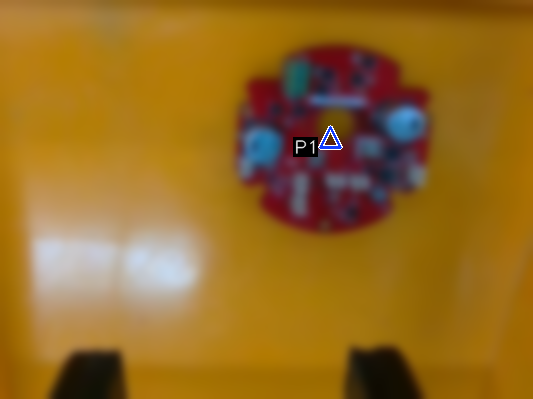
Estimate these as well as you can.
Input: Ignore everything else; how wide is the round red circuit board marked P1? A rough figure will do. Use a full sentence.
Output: The width of the round red circuit board marked P1 is 9 cm.
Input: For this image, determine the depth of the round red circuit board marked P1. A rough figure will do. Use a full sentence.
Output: In camera coordinates, the round red circuit board marked P1 has a depth of 23 cm.
